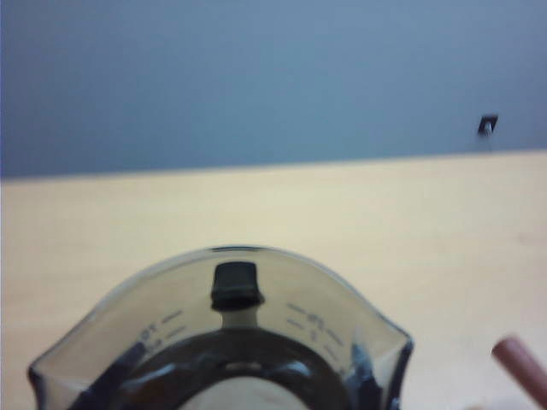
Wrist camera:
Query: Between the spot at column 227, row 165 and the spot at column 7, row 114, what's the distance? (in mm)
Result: 799
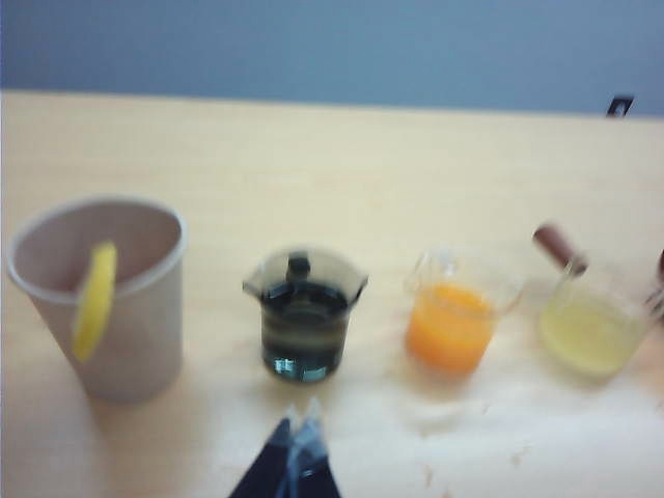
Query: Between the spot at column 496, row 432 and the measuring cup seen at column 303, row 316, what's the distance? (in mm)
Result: 125
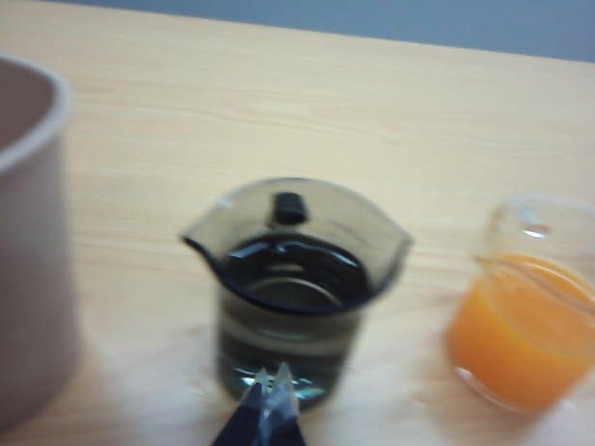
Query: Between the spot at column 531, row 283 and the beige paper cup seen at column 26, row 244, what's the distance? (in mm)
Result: 148
